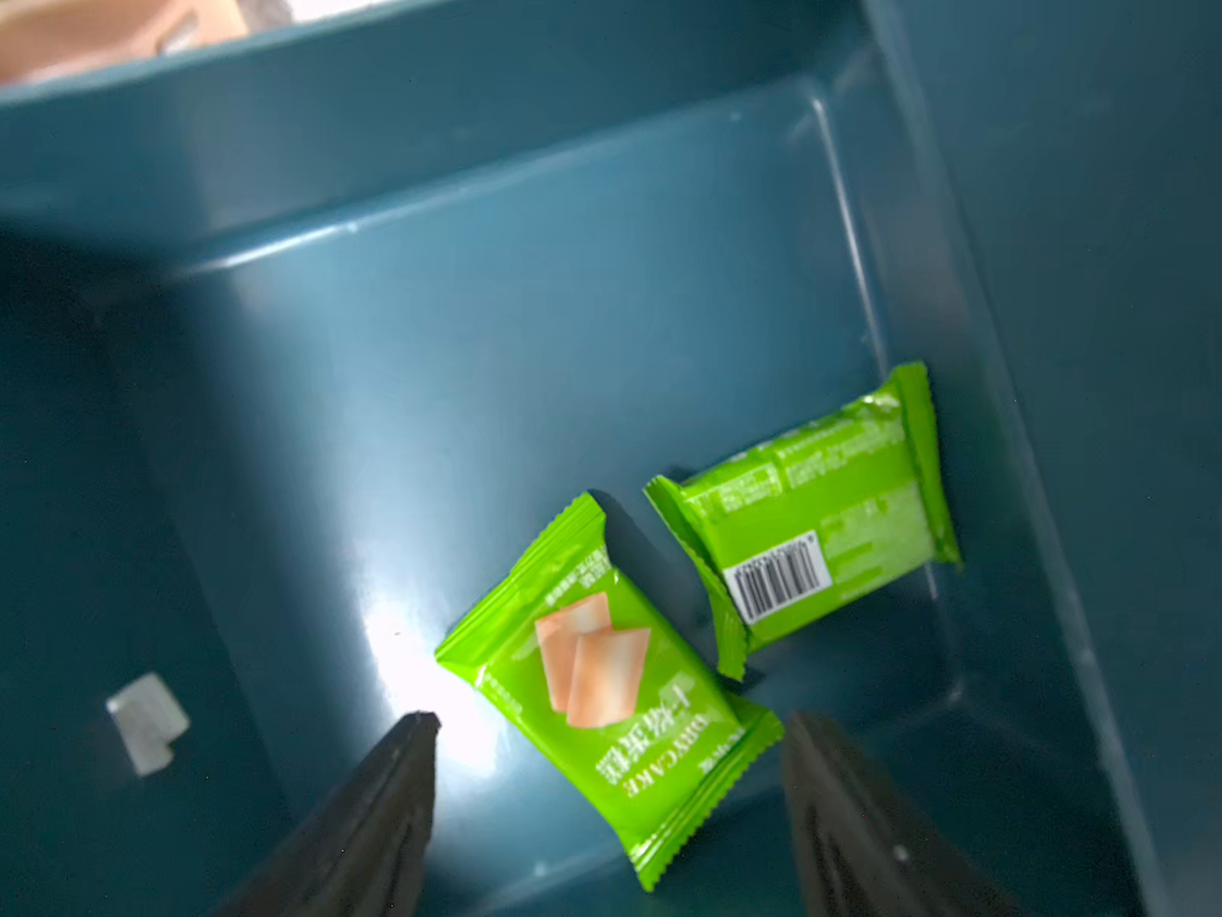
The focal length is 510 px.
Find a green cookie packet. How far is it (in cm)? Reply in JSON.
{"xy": [567, 647], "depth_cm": 13.4}
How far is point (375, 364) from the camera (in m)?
0.143
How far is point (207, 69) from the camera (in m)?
0.083
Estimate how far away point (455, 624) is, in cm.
14.4
